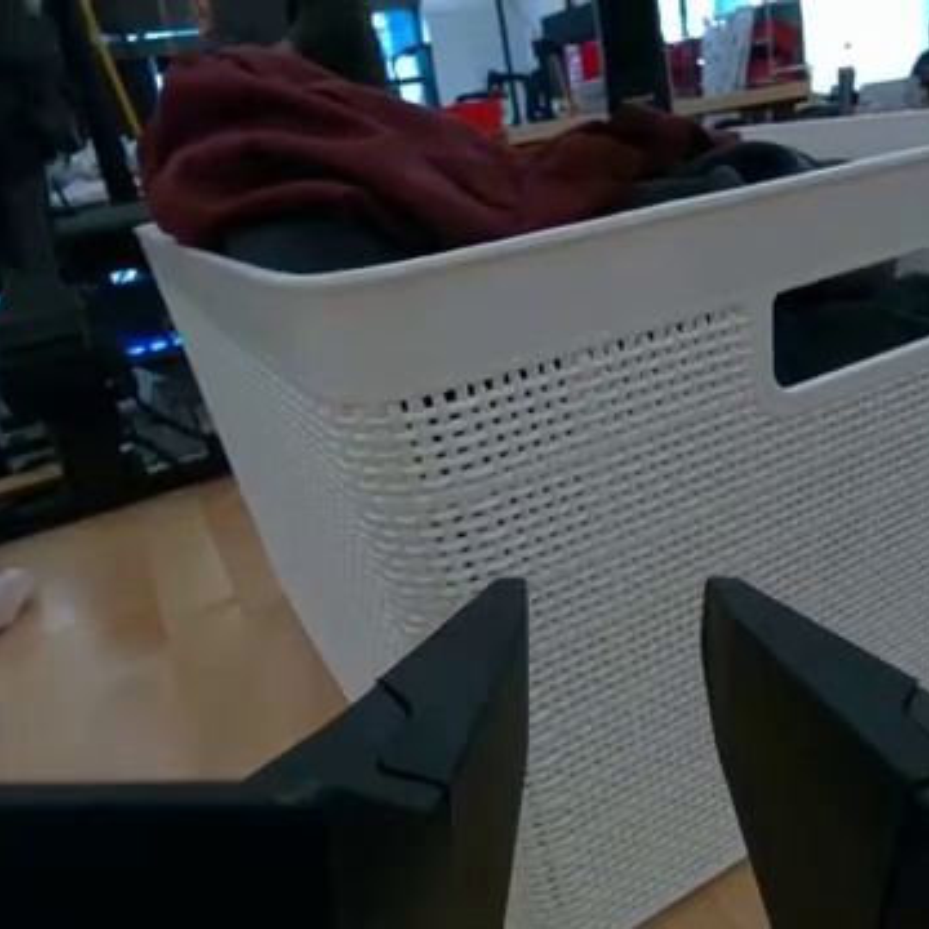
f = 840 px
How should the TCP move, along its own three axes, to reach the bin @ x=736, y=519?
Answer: Right by 4.4 cm, down by 3.5 cm, forward by 10.8 cm
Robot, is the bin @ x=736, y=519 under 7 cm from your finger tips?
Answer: No
